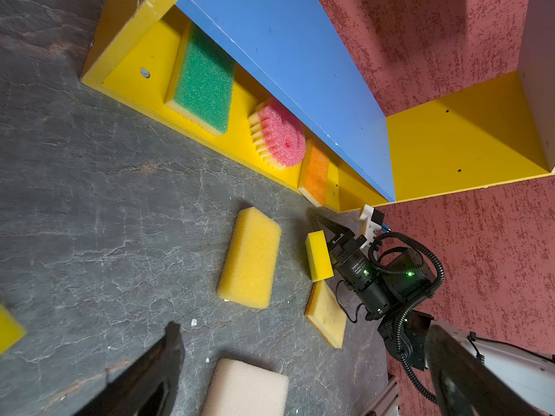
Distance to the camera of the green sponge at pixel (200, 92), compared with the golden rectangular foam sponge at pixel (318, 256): closer.
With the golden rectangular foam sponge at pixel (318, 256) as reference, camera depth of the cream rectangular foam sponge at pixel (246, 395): closer.
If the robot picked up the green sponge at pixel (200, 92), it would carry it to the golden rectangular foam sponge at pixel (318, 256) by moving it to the right in the frame.
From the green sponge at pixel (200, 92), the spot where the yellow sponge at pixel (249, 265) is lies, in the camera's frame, 2.0 inches to the right, 7.7 inches down and 1.1 inches forward.
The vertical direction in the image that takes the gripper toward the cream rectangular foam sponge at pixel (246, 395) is down.
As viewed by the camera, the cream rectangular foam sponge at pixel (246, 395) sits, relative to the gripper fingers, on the left.
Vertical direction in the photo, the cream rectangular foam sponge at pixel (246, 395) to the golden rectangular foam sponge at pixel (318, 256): up.
